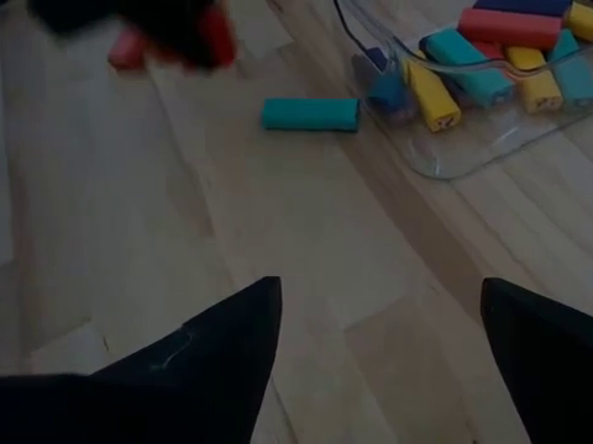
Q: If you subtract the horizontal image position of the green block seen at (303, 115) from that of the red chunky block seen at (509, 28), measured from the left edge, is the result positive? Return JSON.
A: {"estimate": "yes"}
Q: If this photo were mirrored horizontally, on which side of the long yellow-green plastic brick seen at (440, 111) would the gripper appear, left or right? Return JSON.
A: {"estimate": "right"}
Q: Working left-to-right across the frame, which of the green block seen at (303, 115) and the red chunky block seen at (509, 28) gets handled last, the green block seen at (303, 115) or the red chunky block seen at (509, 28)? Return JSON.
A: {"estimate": "the red chunky block"}
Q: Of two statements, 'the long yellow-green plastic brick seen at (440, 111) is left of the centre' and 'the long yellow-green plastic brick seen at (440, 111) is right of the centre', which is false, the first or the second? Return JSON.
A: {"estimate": "the first"}
